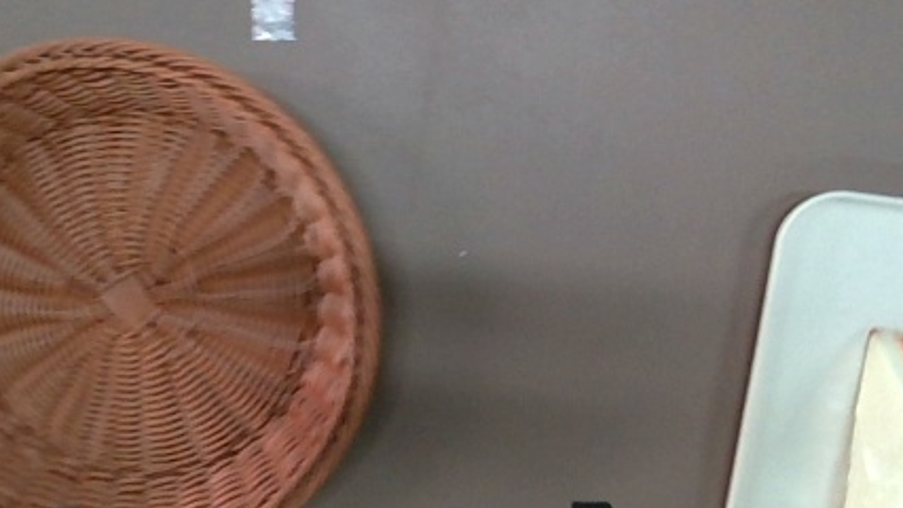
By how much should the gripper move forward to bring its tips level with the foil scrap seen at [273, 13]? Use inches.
13.1 in
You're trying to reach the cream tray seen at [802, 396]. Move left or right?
right
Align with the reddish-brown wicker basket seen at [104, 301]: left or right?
left
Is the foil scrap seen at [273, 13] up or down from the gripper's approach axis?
up
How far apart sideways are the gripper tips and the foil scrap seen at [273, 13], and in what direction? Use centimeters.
5.0 cm left
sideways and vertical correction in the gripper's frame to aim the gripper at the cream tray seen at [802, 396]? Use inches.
10.0 in right and 4.0 in down
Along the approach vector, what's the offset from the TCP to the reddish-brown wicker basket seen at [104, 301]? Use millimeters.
319 mm
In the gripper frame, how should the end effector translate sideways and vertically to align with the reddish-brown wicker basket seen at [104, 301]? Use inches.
6.0 in left and 2.0 in down
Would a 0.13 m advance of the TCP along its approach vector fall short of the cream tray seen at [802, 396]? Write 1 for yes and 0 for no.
1
